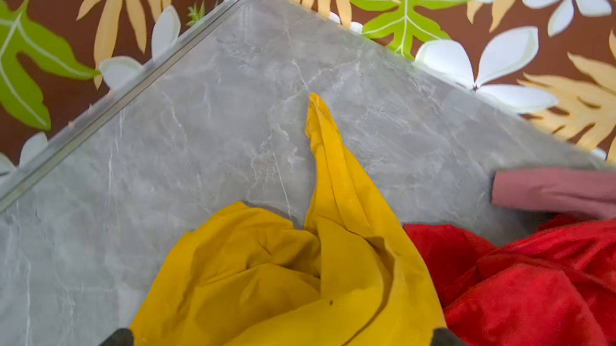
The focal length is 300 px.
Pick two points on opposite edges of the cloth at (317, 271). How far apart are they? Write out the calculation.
Physical size ≈ 25.4 cm
Opposite edges: (160, 271), (427, 271)
Size in the image = 427 - 160 = 267 px
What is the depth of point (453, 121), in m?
0.468
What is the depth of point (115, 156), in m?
0.360
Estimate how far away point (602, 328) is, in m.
0.224
